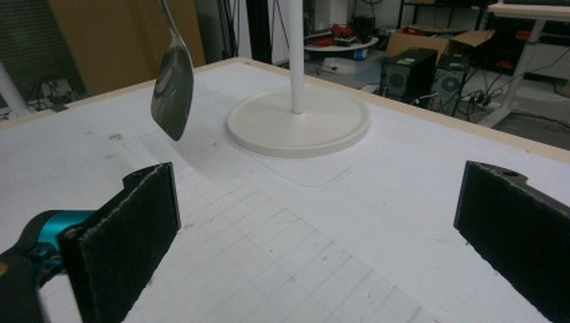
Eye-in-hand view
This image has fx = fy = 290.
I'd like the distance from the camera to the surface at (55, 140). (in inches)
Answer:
16.6 inches
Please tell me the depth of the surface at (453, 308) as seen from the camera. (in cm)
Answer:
19.1 centimetres
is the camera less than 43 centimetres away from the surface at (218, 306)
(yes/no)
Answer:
yes
